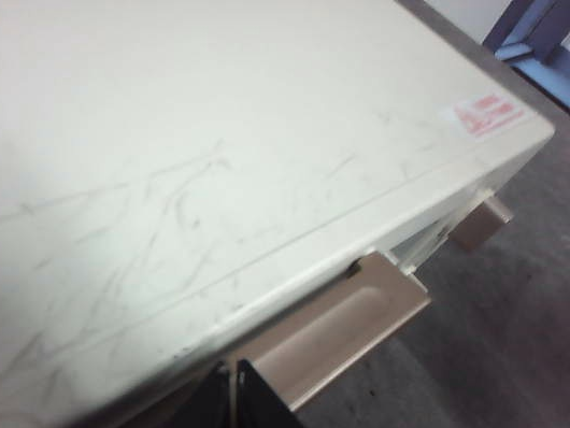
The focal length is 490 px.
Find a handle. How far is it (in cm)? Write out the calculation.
Location: (339, 328)
Endpoints: (307, 303), (354, 361)
Apparent size = sqrt((354 - 307)**2 + (361 - 303)**2) = 75 px
Physical size ~ 2.3 cm
Depth = focal length * physical size / apparent size = 490 * 2.3 / 75 = 15.0 cm
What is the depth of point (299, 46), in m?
0.224
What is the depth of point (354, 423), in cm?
34.9
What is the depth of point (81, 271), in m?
0.128
